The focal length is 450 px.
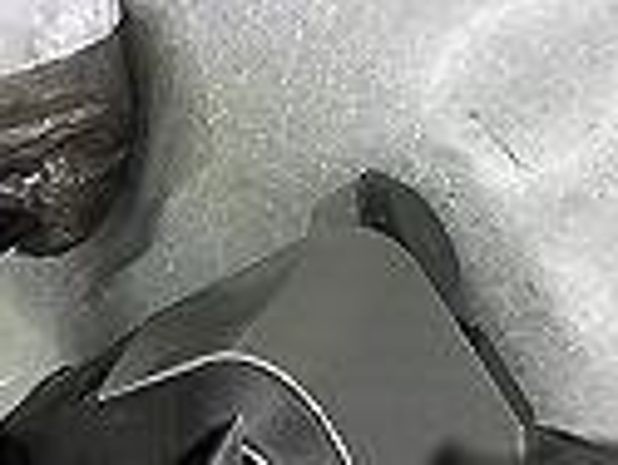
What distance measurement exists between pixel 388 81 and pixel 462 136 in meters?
0.080

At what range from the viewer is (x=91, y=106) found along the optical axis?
45.1 cm

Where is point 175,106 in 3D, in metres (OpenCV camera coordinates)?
(-0.146, -0.138, 0.494)

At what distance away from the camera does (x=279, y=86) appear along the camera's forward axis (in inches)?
17.06

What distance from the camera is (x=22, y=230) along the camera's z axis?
50.6 centimetres

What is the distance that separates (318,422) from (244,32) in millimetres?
376

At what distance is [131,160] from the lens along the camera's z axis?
1.803ft

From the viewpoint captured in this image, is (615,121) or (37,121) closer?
(615,121)

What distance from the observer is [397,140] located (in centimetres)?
39.9

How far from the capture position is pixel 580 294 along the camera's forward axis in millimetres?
372

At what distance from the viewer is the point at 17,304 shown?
0.783 metres

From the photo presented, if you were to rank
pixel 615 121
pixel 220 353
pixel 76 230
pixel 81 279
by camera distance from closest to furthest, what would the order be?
pixel 220 353 < pixel 615 121 < pixel 76 230 < pixel 81 279

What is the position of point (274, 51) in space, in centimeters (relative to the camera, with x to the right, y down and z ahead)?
(-3.2, -17.1, 42.4)

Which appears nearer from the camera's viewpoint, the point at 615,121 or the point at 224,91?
the point at 615,121

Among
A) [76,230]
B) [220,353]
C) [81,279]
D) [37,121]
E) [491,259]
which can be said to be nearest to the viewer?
[220,353]

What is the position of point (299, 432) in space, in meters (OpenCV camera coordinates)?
(-0.004, 0.080, 0.178)

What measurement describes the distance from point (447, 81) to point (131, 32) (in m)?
0.343

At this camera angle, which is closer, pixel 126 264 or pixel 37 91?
pixel 37 91

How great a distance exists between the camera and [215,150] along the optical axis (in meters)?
0.490

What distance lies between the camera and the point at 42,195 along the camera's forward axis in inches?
18.95

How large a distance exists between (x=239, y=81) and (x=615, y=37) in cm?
32.0

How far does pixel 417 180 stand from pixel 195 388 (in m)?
0.274

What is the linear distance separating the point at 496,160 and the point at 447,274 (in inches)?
4.33
